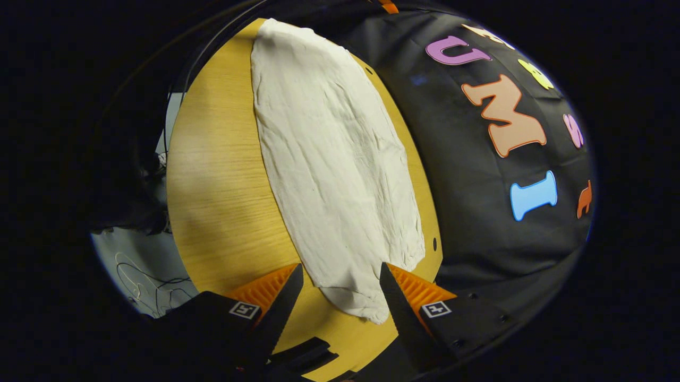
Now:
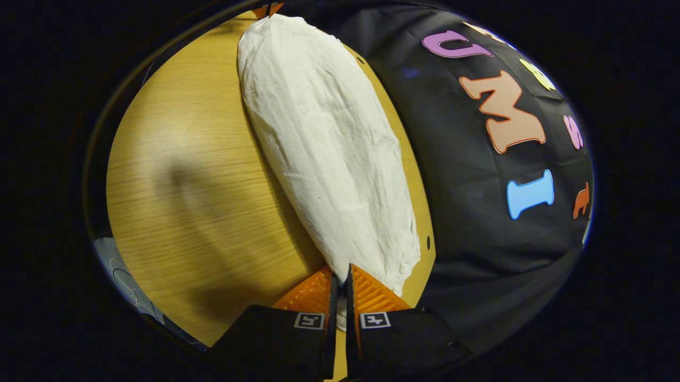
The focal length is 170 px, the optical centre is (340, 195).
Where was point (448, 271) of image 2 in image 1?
[454, 273]
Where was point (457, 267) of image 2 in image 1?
[463, 269]
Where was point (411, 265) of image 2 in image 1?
[416, 259]
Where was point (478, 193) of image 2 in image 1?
[483, 196]
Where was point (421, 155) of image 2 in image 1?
[427, 161]
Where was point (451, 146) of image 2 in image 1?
[456, 152]
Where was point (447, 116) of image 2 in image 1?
[451, 123]
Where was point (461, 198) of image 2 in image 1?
[466, 201]
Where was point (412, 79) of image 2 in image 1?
[417, 89]
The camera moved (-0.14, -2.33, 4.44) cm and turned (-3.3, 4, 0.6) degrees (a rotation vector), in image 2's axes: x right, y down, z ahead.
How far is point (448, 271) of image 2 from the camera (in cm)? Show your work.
Same point in image 1: (454, 273)
Lens distortion: too large to triangulate
Estimated depth ≈ 59.1 cm
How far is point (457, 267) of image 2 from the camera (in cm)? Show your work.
Same point in image 1: (463, 269)
Lens distortion: too large to triangulate
Estimated depth ≈ 57.9 cm
